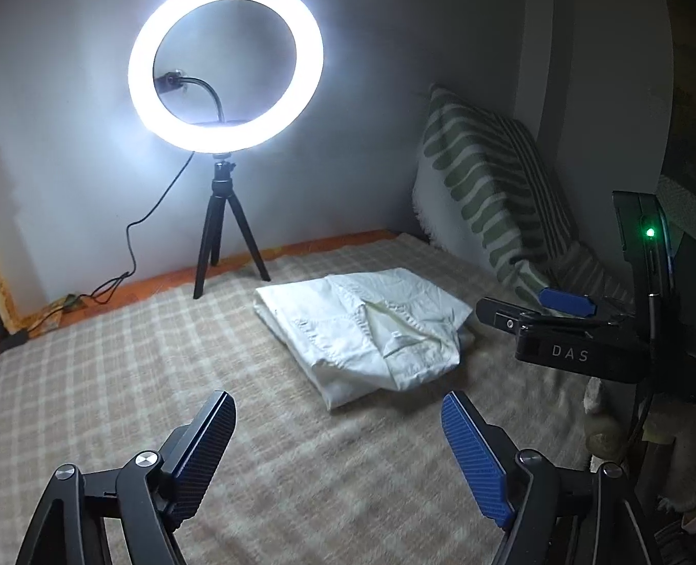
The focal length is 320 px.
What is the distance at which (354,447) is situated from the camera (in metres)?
0.27

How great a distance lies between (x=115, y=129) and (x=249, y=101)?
0.691 feet

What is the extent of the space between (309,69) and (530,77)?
100.4cm

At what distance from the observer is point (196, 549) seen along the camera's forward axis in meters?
0.15

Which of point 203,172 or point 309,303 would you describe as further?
point 203,172

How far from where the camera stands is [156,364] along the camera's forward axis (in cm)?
31.7

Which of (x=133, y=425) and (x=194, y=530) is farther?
(x=133, y=425)

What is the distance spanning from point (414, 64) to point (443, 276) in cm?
51.2

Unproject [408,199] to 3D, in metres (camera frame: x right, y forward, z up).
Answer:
(0.162, 0.813, 0.222)

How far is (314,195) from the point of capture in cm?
63.9

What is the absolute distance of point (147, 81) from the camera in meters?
0.28

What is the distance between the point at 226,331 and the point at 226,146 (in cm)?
25.3

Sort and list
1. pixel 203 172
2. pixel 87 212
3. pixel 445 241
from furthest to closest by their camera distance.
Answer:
pixel 445 241, pixel 203 172, pixel 87 212

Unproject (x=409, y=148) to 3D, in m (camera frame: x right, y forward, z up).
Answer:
(0.153, 0.730, 0.338)

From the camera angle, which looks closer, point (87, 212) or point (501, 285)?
point (87, 212)

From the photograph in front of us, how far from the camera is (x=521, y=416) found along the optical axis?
0.31 meters

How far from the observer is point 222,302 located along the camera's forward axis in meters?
0.44

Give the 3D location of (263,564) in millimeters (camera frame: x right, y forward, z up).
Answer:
(-62, 155, -205)

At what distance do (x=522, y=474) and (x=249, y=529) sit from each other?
22.0cm

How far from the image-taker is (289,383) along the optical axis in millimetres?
327

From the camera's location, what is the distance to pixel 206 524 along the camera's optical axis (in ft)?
0.56

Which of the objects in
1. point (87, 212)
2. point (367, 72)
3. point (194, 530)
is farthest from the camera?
point (367, 72)

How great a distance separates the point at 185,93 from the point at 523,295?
0.70 metres
